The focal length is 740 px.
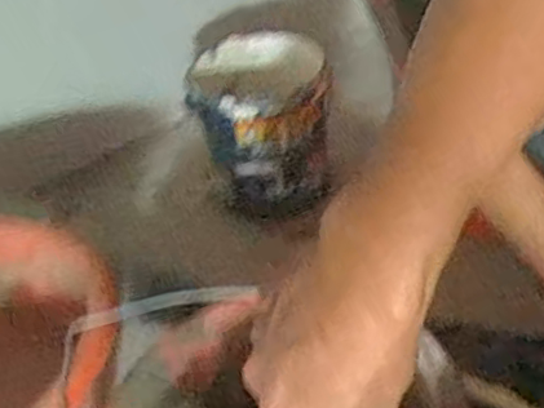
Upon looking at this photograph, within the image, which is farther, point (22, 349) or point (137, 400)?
point (22, 349)

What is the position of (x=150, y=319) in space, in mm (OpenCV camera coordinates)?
(-85, 81, 530)

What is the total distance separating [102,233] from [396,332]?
0.61 metres

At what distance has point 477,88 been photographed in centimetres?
33.6

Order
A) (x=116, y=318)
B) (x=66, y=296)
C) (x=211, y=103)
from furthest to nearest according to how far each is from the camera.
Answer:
(x=211, y=103), (x=66, y=296), (x=116, y=318)

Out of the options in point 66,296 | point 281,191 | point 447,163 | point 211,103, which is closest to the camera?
point 447,163

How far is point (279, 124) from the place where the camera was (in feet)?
2.68

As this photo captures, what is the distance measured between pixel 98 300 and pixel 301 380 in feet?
1.17

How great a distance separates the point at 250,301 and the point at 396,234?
216 millimetres

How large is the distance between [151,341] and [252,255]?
1.231ft

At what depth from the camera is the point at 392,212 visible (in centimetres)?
34.4

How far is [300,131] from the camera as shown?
83.6cm

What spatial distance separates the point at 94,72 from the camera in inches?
48.39

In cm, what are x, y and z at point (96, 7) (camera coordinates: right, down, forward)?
(-23.3, -26.3, 100.7)

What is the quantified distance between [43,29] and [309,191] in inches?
17.89

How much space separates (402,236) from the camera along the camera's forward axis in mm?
343

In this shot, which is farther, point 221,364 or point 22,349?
point 22,349

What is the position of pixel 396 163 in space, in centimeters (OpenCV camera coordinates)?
(5.8, -1.9, 34.2)

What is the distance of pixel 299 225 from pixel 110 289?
0.29 m

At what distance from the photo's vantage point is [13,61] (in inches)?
43.86

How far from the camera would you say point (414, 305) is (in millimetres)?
346

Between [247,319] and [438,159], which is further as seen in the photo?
[247,319]

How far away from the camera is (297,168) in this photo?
0.87 metres
